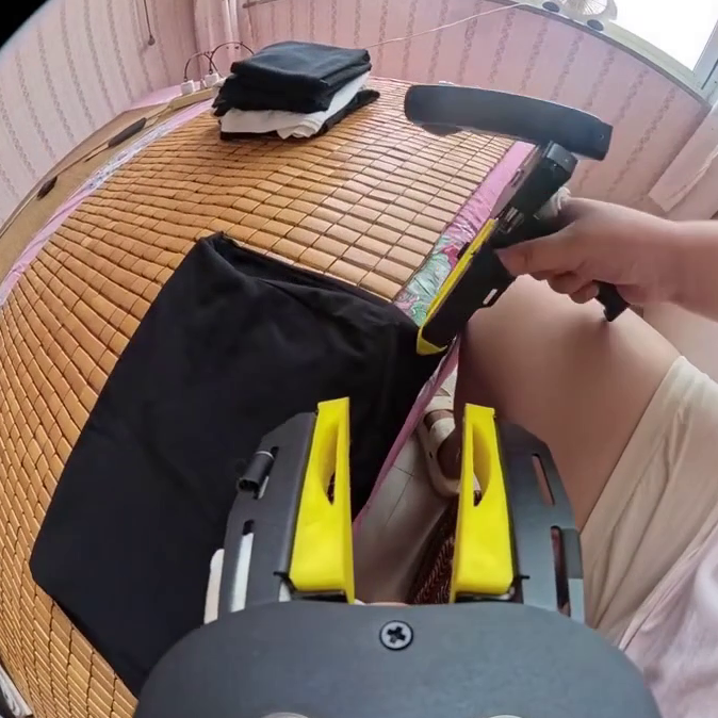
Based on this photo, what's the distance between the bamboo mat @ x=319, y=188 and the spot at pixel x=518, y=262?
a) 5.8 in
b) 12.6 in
b
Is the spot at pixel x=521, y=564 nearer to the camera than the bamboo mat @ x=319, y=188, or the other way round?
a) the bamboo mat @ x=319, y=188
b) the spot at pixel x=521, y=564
b
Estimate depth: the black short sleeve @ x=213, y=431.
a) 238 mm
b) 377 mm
a
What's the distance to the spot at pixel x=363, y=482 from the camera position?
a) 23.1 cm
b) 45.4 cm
a
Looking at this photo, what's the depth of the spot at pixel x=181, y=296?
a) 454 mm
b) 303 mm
b
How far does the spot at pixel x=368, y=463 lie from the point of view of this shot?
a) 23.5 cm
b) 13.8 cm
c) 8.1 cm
a
